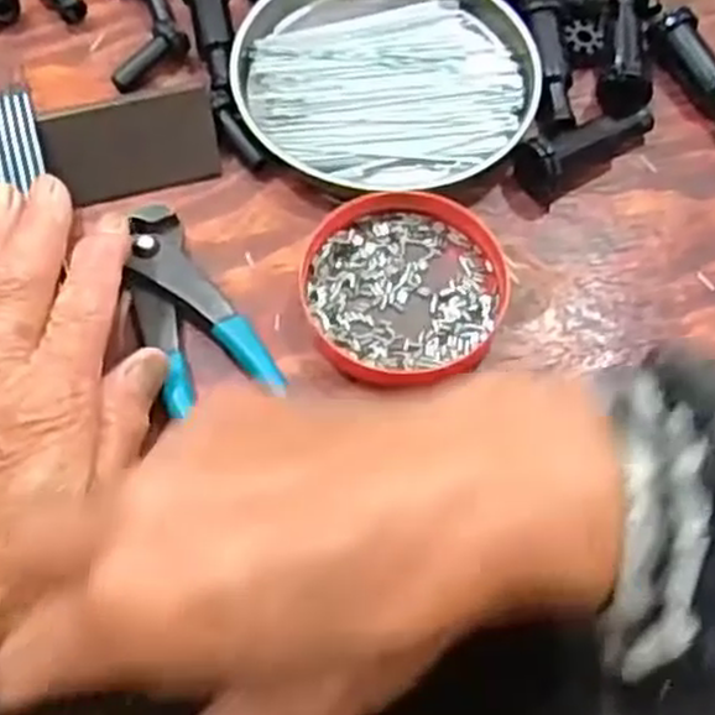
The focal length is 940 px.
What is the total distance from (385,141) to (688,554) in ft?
0.853

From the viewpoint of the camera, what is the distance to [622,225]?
1.320ft

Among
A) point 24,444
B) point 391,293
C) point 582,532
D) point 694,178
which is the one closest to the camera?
point 582,532

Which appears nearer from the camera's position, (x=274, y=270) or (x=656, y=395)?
(x=656, y=395)

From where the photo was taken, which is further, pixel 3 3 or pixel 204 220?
pixel 3 3

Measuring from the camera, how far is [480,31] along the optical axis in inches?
17.47

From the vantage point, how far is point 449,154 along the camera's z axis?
40.7cm

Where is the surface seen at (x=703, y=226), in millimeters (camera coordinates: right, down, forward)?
(150, -57, 401)

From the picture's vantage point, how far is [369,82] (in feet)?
1.385

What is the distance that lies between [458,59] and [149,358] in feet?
0.686

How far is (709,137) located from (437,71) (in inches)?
5.08

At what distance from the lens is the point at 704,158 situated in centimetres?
41.6

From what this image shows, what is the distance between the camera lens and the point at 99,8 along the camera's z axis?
44.6 cm

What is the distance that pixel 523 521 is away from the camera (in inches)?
7.89

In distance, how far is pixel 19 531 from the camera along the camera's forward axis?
0.289 meters

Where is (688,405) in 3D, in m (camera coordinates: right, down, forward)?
(0.074, 0.010, 0.209)

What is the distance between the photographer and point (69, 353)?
0.316 metres

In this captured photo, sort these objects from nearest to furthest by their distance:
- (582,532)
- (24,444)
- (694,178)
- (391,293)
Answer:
(582,532) < (24,444) < (391,293) < (694,178)

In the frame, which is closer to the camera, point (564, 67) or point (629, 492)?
point (629, 492)

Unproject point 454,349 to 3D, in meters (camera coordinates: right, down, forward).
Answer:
(0.038, -0.003, 0.364)

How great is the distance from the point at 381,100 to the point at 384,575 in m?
0.273

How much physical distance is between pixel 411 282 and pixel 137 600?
207 mm

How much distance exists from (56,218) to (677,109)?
28.0cm
